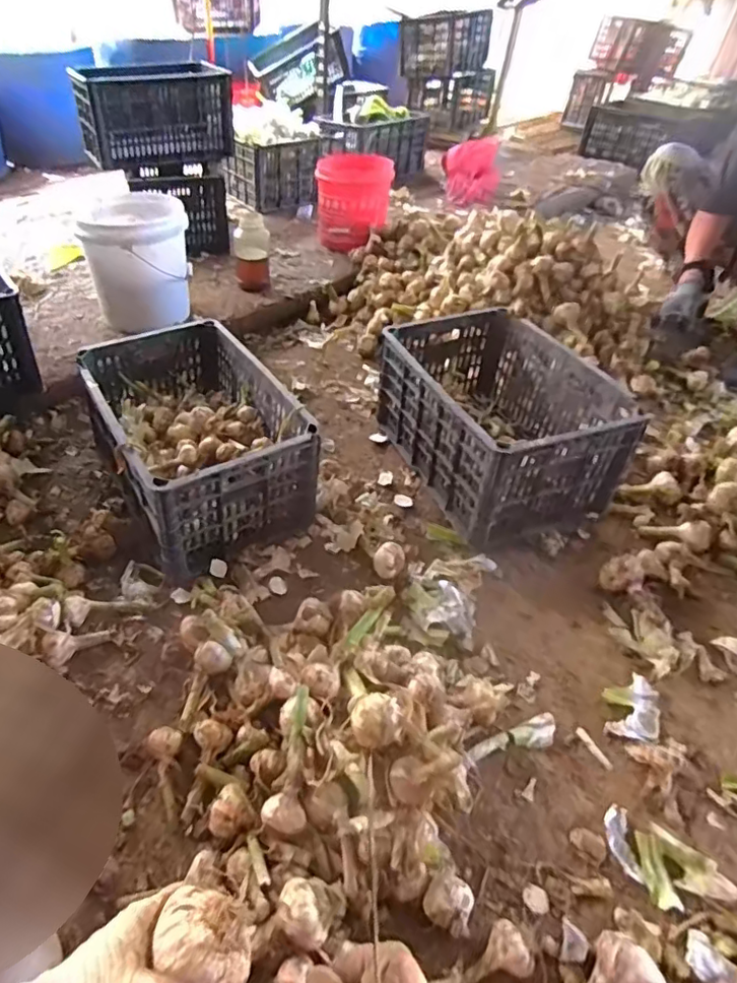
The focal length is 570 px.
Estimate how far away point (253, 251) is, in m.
1.460
